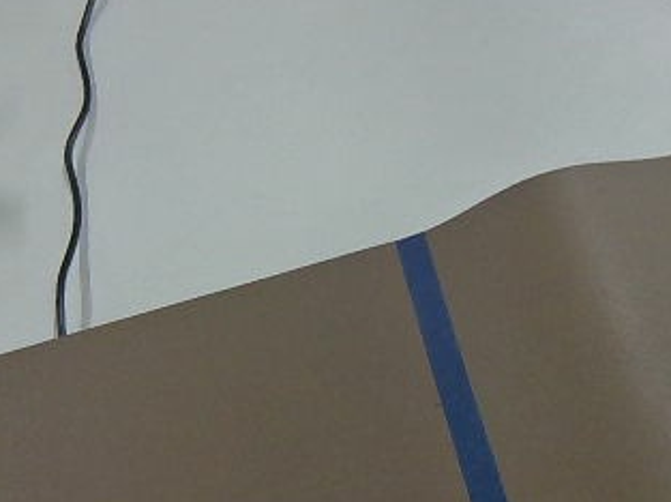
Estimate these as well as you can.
Is it more than 20 centimeters from the camera to the spot at column 217, row 279? Return JSON. -> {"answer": true}
distance from camera to the spot at column 597, row 204 in cm? Return JSON. -> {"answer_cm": 31.7}
What's the z-distance of the spot at column 322, row 438 from the camera in cm? Return JSON. -> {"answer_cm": 29.8}
Estimate how far from the lens the spot at column 121, row 5 is. Use cm. Return JSON. -> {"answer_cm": 59.9}
